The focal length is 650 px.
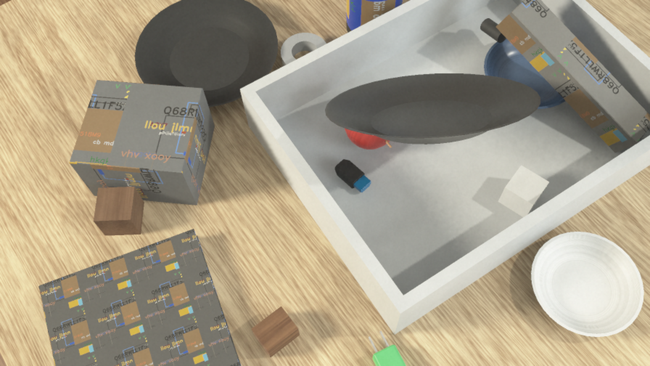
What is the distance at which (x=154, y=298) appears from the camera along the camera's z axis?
26.07 inches

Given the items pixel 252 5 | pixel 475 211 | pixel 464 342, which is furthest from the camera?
pixel 252 5

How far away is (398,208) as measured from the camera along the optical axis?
0.721m

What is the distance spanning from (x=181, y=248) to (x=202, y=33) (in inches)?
12.01

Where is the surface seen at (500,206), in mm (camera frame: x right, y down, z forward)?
(194, 26, 719)

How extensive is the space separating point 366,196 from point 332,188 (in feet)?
0.130

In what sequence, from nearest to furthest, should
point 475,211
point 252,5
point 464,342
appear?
point 464,342
point 475,211
point 252,5

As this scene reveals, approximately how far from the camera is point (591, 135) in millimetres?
759

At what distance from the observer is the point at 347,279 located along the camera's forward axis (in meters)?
0.687

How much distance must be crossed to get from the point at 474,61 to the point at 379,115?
200 mm

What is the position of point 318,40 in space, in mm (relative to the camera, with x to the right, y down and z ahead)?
(-8, -178, 813)

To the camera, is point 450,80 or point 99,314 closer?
point 99,314

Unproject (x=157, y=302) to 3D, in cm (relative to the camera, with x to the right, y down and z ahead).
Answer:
(-17.0, 12.1, 66.0)

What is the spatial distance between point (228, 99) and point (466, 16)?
0.330 metres

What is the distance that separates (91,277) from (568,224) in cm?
51.2

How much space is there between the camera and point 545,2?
2.635ft

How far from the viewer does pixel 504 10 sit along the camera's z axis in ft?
2.787

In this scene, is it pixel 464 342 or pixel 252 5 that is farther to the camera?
pixel 252 5

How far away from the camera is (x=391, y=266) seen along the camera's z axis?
2.263ft

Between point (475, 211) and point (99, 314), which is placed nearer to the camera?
point (99, 314)

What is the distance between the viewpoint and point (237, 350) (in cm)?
65.5

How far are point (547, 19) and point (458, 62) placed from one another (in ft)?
0.406

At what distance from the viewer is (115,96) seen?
70.8 centimetres
